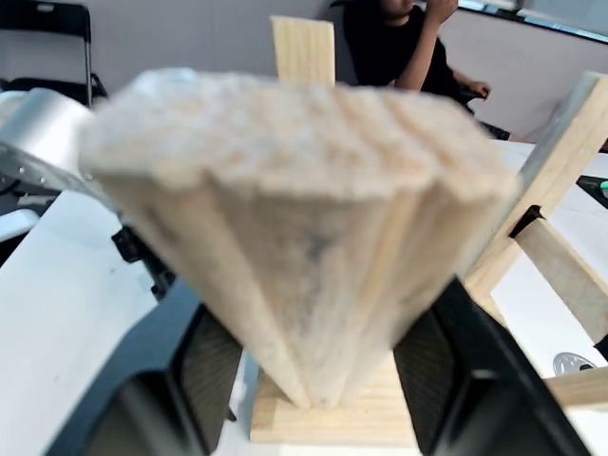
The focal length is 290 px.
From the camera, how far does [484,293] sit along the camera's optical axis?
25.2 cm

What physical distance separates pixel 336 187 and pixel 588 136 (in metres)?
0.21

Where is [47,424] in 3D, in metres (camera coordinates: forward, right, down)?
(0.186, -0.171, 0.120)

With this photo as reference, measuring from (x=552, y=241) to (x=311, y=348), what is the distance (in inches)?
7.32

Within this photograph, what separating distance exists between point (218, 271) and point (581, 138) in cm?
21.7

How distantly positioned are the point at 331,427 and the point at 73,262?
0.925 feet

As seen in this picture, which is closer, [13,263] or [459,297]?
[459,297]

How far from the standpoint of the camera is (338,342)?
0.226 feet

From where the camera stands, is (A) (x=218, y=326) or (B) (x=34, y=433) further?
(B) (x=34, y=433)

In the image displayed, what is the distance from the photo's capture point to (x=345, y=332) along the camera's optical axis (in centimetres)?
6.5

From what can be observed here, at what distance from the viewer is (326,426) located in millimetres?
191

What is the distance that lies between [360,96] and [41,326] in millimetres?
306

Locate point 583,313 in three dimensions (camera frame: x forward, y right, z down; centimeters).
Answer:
(16.2, 15.6, 4.1)

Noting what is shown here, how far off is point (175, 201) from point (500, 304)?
1.085ft

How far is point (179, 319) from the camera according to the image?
0.06 metres

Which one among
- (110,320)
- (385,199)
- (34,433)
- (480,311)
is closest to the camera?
(385,199)

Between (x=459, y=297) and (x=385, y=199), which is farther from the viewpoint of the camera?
(x=459, y=297)

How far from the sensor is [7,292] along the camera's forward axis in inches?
9.97

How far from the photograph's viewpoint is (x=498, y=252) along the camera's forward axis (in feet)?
0.70

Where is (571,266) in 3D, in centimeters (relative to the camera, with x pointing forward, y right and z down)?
(16.8, 15.4, 1.5)

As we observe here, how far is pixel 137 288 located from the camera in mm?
267

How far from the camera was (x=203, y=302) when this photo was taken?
0.06 meters

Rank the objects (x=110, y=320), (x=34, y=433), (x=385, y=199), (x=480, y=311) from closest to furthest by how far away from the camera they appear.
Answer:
(x=385, y=199) → (x=480, y=311) → (x=34, y=433) → (x=110, y=320)
